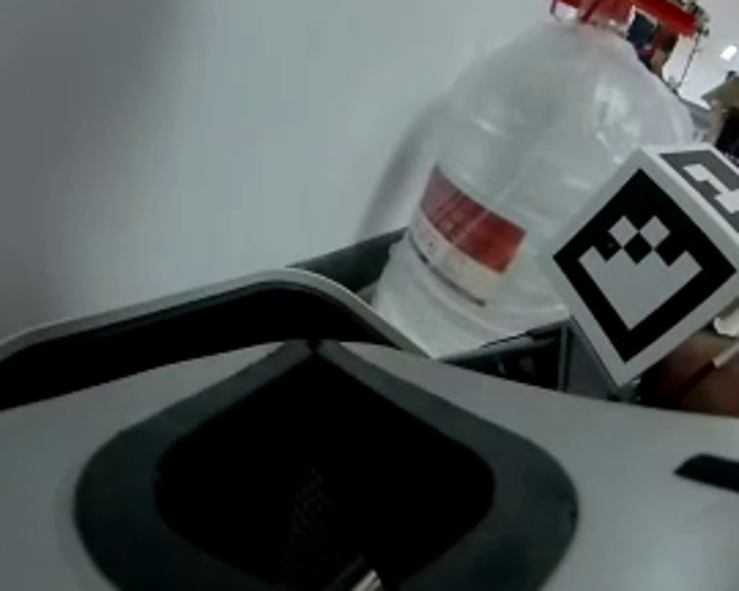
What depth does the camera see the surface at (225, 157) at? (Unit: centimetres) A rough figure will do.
The depth is 30 centimetres.
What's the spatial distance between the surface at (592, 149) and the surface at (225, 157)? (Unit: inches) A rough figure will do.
Best guess: 14 inches.
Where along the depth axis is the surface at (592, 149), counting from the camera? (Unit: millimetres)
It's about 378 millimetres away.
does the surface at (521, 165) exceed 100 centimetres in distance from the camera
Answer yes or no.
No.
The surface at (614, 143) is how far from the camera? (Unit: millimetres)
Looks like 373 millimetres.
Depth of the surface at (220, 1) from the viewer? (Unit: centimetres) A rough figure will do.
About 21 centimetres from the camera.
